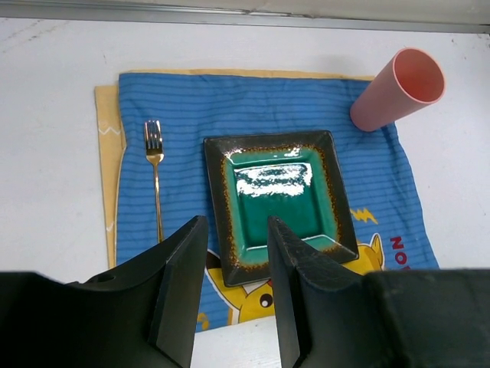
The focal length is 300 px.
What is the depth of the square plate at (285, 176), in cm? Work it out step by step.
Actual size: about 20.4 cm
Edges: (214, 213), (345, 191)
Apparent size = sqrt((345 - 214)^2 + (213 - 191)^2) = 133 px
Distance = focal length * actual size / apparent size = 300 * 20.4 / 133 = 46.0 cm
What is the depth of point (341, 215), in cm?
45.3
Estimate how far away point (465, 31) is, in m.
0.659
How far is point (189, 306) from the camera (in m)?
0.107
